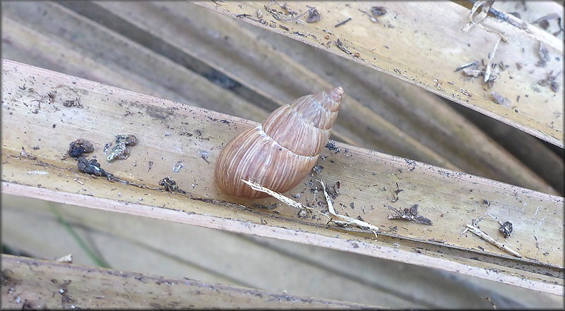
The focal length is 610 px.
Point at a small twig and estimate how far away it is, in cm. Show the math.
Location: (277, 195)
Endpoints: (241, 180), (321, 213)
Size in the image = √((321 − 241)² + (213 − 180)²) = 87 px
Real size ≈ 1.3 cm
Distance from the camera = focal length × real size / size in the image = 610 × 1.3 / 87 = 9.1 cm
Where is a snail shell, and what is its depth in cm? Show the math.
Location: (279, 147)
Endpoints: (221, 189), (342, 94)
Size in the image = √((342 − 221)² + (189 − 94)²) = 154 px
Real size ≈ 2.3 cm
Distance from the camera = focal length × real size / size in the image = 610 × 2.3 / 154 = 9.1 cm
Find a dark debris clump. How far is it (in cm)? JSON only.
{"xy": [92, 168], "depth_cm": 9.1}
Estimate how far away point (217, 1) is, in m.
0.094
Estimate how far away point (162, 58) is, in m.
0.121
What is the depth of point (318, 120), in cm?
8.9
